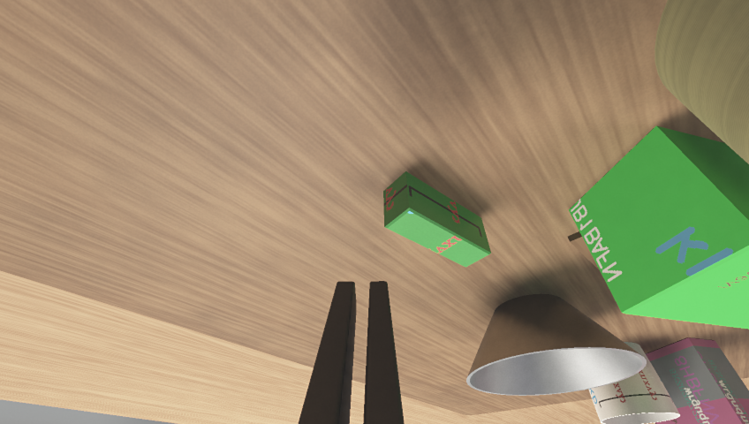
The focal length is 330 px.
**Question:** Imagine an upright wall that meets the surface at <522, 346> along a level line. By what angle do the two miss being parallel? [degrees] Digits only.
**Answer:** 31

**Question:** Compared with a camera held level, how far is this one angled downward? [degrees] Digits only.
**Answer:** 41

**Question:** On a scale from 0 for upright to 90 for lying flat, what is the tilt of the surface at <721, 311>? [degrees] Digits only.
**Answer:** 90

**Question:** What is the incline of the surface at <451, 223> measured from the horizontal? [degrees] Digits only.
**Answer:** 90

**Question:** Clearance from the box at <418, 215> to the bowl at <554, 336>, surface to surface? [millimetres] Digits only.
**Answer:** 71

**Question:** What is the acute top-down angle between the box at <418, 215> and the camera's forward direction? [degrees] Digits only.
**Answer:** 52

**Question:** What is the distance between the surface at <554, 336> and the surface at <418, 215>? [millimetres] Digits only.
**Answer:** 125

